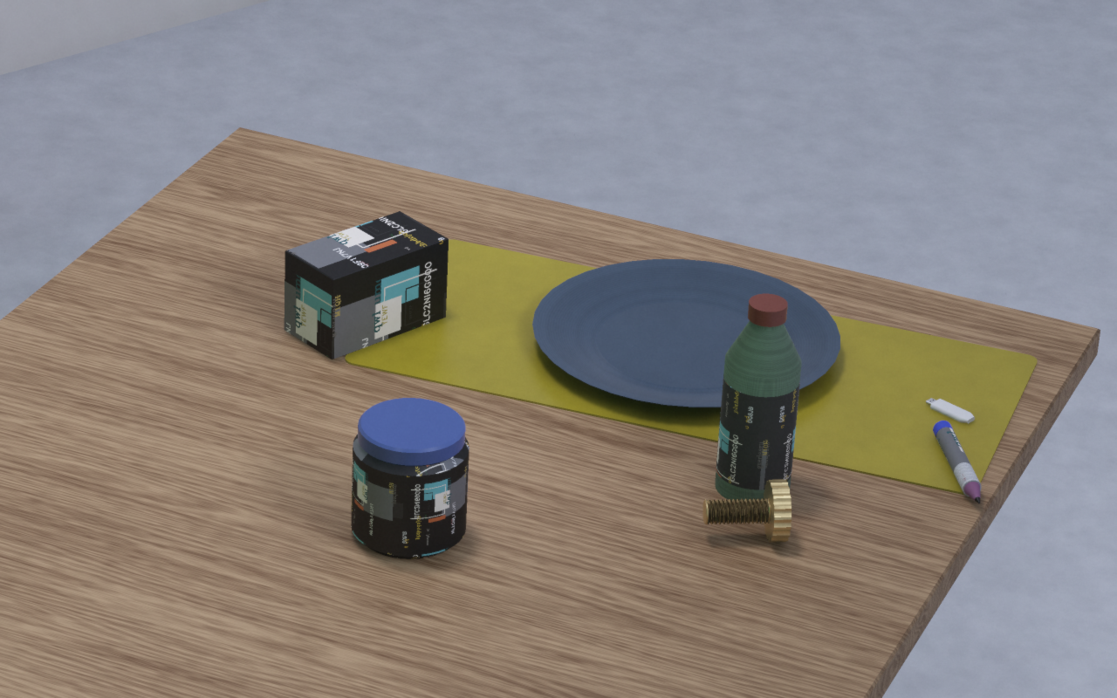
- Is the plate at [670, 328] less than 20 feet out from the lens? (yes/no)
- Yes
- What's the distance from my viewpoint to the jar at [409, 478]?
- 8.6 feet
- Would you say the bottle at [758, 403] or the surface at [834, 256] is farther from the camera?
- The surface at [834, 256]
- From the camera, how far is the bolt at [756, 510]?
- 8.9 feet
